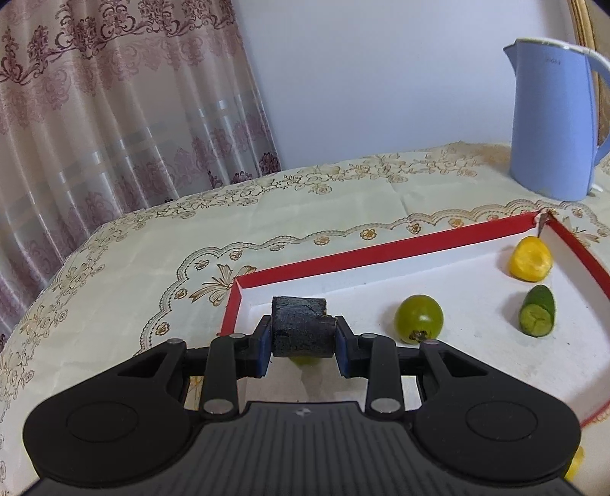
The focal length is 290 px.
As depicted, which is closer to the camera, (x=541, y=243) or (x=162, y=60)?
(x=541, y=243)

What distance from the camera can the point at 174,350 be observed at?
0.08 meters

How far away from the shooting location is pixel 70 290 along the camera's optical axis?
14.68 inches

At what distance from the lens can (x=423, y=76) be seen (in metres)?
0.86

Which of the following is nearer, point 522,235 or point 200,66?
point 522,235

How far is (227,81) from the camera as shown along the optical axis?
0.99m

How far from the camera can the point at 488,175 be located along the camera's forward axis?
1.200ft

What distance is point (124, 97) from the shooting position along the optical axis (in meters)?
0.66

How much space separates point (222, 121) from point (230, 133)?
0.06 meters

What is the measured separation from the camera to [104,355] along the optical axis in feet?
0.79

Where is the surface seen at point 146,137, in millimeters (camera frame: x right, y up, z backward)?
(-493, 366, -748)

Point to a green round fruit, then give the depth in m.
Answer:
[418, 319], 0.169 m

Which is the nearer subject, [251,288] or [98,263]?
[251,288]

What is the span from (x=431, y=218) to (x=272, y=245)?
0.624 feet

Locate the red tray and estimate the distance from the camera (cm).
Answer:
(366, 254), 23.7 cm

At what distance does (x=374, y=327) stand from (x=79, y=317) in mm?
387

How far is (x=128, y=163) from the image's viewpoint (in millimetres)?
762

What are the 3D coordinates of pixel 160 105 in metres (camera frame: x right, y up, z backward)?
(-0.467, 0.485, -0.759)

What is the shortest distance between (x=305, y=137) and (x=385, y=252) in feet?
3.45
